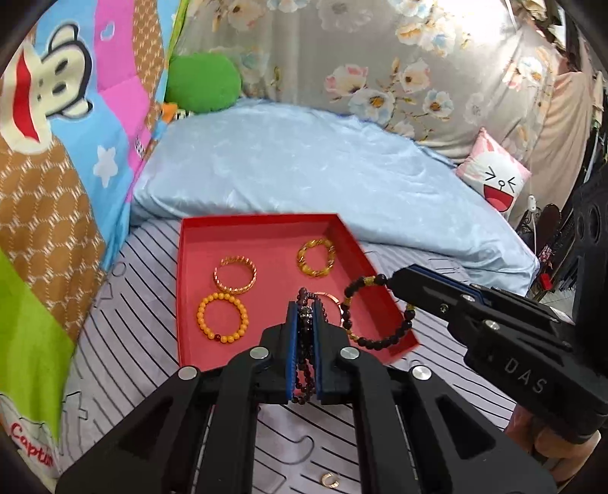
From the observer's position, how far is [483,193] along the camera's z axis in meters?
0.866

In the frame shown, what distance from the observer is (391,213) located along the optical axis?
454 millimetres

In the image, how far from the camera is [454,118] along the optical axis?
879 millimetres

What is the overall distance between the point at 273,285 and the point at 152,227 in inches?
8.71

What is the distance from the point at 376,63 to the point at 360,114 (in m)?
0.279

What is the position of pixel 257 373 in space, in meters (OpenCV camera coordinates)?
(-0.016, 0.043, 0.071)

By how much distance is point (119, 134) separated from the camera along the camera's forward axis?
253 mm

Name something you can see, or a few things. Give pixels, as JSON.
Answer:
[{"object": "red tray", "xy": [186, 304]}, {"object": "dark purple bead strand", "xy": [304, 361]}, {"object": "black bracelet", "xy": [374, 344]}]

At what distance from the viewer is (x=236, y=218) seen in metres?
0.315

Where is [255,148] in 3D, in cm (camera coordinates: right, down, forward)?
(-11.5, -23.7, 52.0)

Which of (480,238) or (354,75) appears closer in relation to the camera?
(480,238)

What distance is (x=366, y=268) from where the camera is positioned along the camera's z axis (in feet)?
1.014

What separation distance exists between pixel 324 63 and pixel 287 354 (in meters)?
1.073

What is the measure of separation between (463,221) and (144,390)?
0.765 metres

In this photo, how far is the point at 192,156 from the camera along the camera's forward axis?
1.414 feet

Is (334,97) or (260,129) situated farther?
(334,97)

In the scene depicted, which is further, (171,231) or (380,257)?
(380,257)

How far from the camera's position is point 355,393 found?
62 mm
